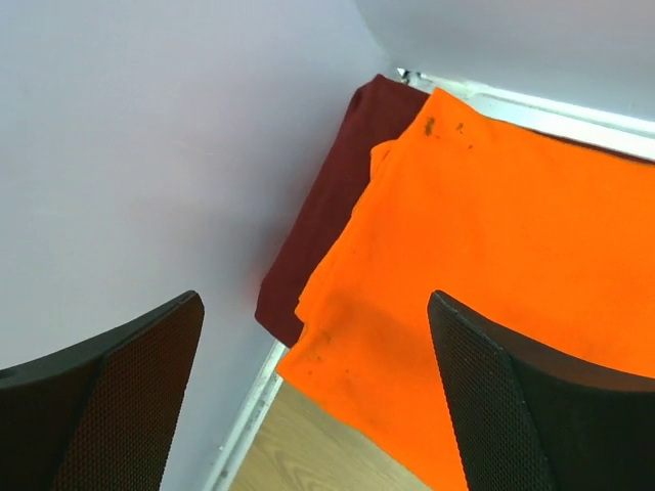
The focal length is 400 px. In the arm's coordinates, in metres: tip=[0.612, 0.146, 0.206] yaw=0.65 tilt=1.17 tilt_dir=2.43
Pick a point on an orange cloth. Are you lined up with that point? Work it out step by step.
Orange cloth: pixel (483, 210)
Spot straight below the gripper: (414, 322)
Gap right in the picture ≈ 0.050 m
Gap up in the picture ≈ 0.075 m
Picture right, in the arm's axes = (cos(yaw), sin(yaw)) = (cos(0.65), sin(0.65)) = (0.796, 0.605)
Picture up, in the arm's axes = (-sin(yaw), cos(yaw)) = (-0.605, 0.796)
Move = gap right × picture right + gap up × picture up = 0.050 × (0.796, 0.605) + 0.075 × (-0.605, 0.796) = (-0.006, 0.090) m
Goal = tip + move = (0.612, 0.146) + (-0.006, 0.090) = (0.606, 0.236) m
Distance to move = √((-0.006)² + 0.090²) = 0.090 m
Lined up (within 0.02 m)? 0.090 ≥ 0.02, so no
